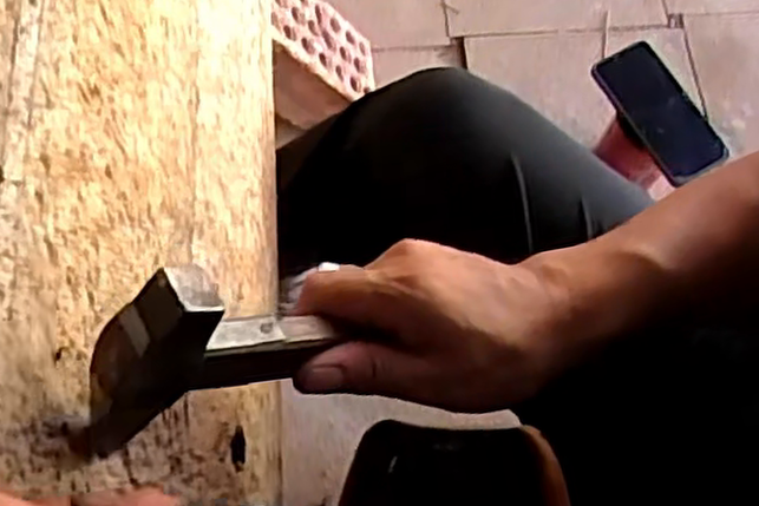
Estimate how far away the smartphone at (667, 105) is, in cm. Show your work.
Edges: (609, 55), (702, 174)
Physical span parallel to the image plane ~ 16.3 cm
Apparent span = sqrt((702 - 609)**2 + (174 - 55)**2) = 151 px
Focal length ~ 850 px
Depth = focal length * physical span / apparent span = 850 * 16.3 / 151 = 91.8 cm
